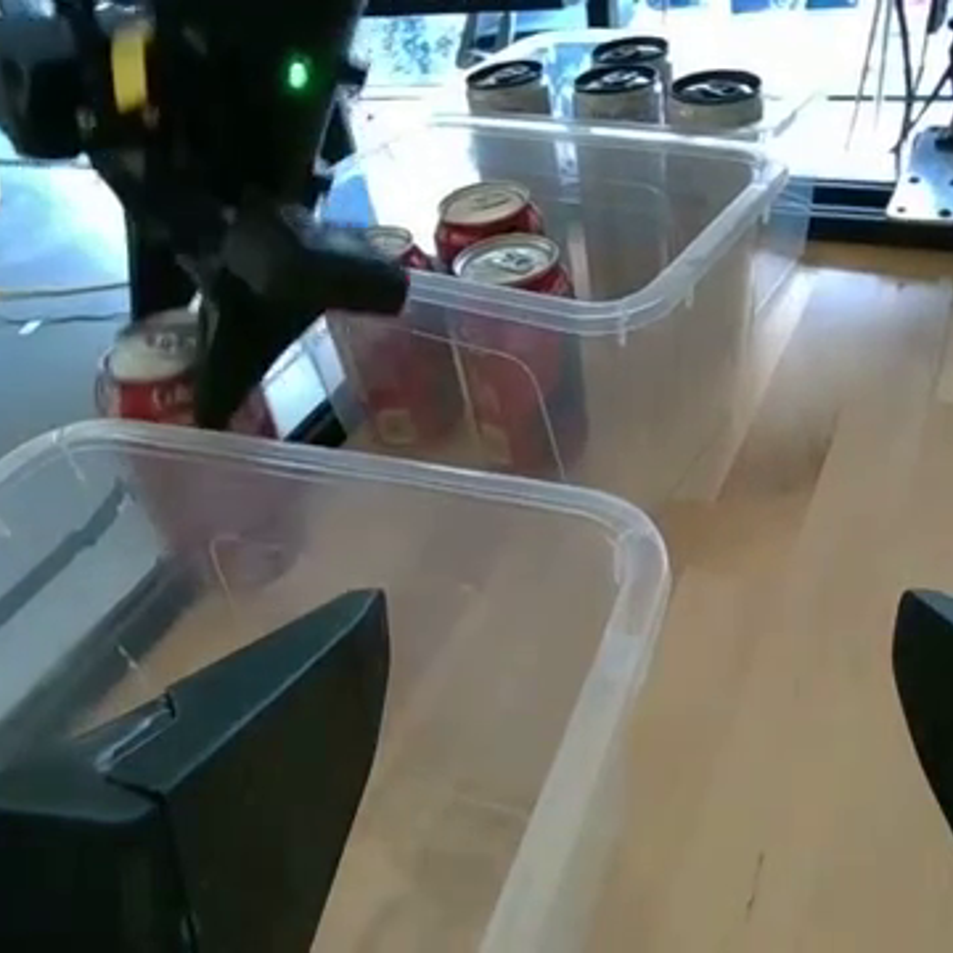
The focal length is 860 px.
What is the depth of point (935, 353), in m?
0.54
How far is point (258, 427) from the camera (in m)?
0.37
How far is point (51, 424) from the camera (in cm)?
213.0
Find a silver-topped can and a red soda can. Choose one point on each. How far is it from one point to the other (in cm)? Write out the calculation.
Silver-topped can: at (716, 104), depth: about 48.9 cm
Red soda can: at (522, 366), depth: about 39.0 cm
Gap across the image: about 19.7 cm
Depth gap = 48.9 - 39.0 = 9.9 cm
Straight-line distance = sqrt(gap across the image^2 + depth gap^2) = sqrt(19.7^2 + 9.9^2) = 22.0 cm
